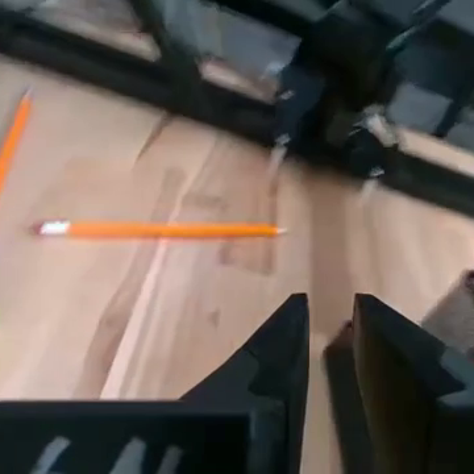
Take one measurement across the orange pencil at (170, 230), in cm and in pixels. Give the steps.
True span ≈ 18.0 cm
Endpoints: (33, 228), (281, 233)
Span in pixels = √((281 - 33)² + (233 - 228)²) = 248 px
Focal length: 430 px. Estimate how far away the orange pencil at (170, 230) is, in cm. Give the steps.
Distance = focal length × true span / span in pixels = 430 × 18.0 / 248 = 31.2 cm
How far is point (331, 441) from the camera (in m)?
0.250
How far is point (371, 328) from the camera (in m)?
0.085
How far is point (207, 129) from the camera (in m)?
0.435
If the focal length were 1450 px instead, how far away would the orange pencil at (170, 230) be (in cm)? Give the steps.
Distance = focal length × true span / span in pixels = 1450 × 18.0 / 248 = 105.2 cm
